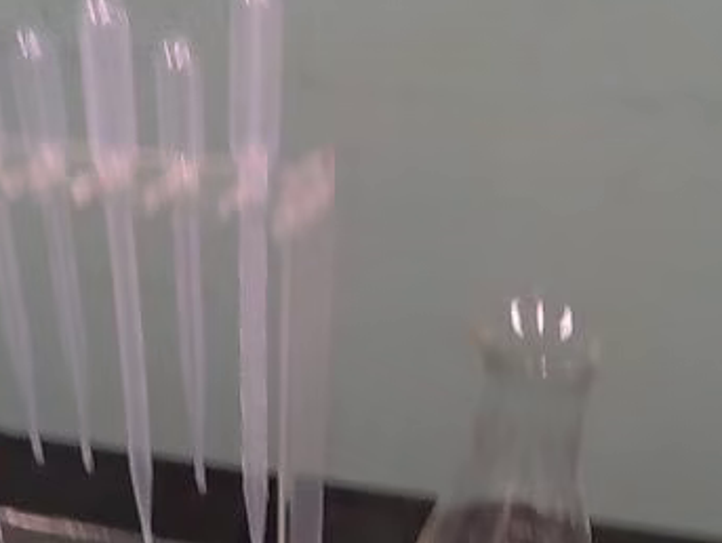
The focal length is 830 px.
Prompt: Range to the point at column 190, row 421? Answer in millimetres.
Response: 696

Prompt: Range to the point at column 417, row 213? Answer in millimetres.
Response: 624

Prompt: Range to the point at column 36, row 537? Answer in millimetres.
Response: 353

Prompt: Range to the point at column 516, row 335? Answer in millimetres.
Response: 245

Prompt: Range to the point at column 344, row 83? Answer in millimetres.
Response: 600

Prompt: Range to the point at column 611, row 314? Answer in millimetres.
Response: 622

